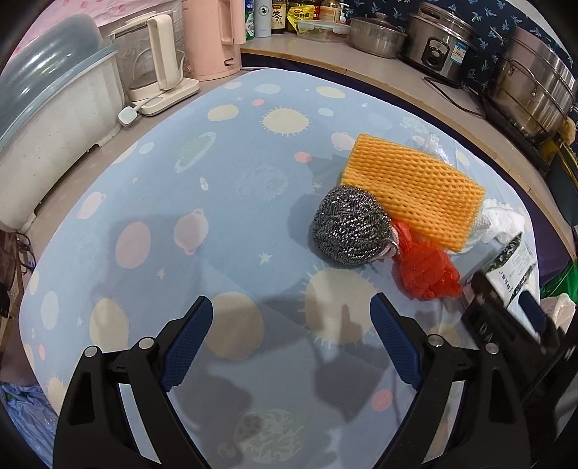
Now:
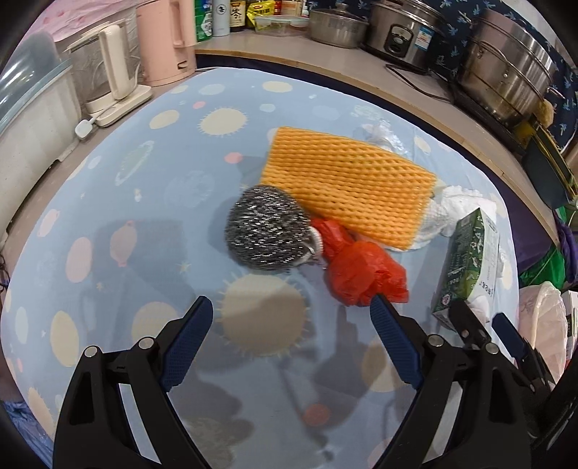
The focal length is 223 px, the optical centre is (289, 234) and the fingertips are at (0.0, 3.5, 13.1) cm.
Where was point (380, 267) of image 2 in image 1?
[445, 265]
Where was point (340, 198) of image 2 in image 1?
[410, 203]
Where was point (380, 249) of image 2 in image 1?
[441, 250]
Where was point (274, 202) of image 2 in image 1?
[365, 201]
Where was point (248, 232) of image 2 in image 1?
[345, 227]
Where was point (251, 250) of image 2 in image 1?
[346, 243]
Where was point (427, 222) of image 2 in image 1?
[473, 230]
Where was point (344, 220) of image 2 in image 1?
[412, 223]
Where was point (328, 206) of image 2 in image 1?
[400, 209]
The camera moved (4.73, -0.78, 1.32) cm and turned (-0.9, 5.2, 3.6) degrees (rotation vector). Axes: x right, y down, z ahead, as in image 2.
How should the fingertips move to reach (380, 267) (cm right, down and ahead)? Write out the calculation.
In image 1: (445, 265)
Lens distortion: too large to triangulate
Estimated depth ≈ 13.8 cm
Right of the camera ≈ 6.0 cm
Down from the camera ≈ 2.2 cm
Offset = (right, down, depth) − fingertips = (6.0, 2.2, 13.8) − (0.0, 3.5, 13.1) = (6.0, -1.3, 0.7) cm
Would closing now pinch that exact spot? no
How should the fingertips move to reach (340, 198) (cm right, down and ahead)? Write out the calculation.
In image 1: (410, 203)
Lens distortion: too large to triangulate
Estimated depth ≈ 16.4 cm
Right of the camera = (x − centre x) × depth / focal length = (340 − 289) × 16.4 / 223 = 3.8 cm
Down from the camera = (y − centre y) × depth / focal length = (198 − 234) × 16.4 / 223 = -2.6 cm
Offset = (right, down, depth) − fingertips = (3.8, -2.6, 16.4) − (0.0, 3.5, 13.1) = (3.8, -6.1, 3.3) cm
Would closing now pinch that exact spot? no
